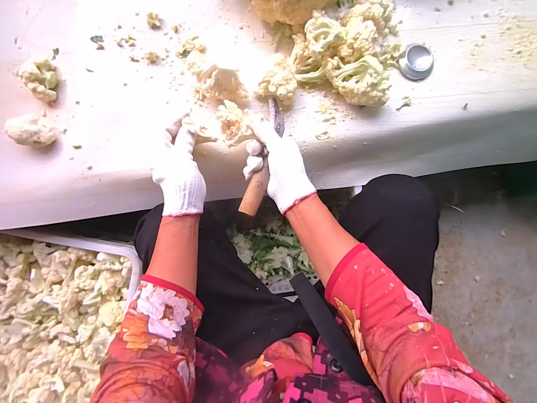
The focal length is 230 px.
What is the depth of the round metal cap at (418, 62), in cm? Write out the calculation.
Edges: (415, 43), (415, 81)
Physical size ≈ 6.6 cm
Apparent size = 81 − 43 = 38 px
Distance from the camera = focal length × physical size / apparent size = 230 × 6.6 / 38 = 39.9 cm
